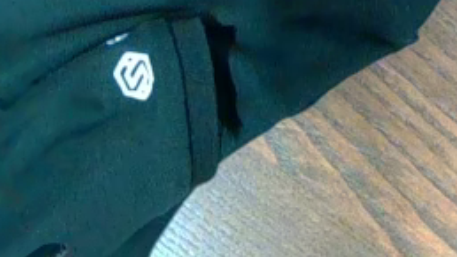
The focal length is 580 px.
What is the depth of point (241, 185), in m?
0.268
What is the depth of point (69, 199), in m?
0.230
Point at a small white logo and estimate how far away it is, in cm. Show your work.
Position in the image: (131, 77)
Opposite edges: (134, 52), (134, 98)
Apparent size = 98 - 52 = 46 px
True size ~ 1.8 cm
Depth = focal length * true size / apparent size = 580 * 1.8 / 46 = 22.7 cm
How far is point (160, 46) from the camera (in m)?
0.229
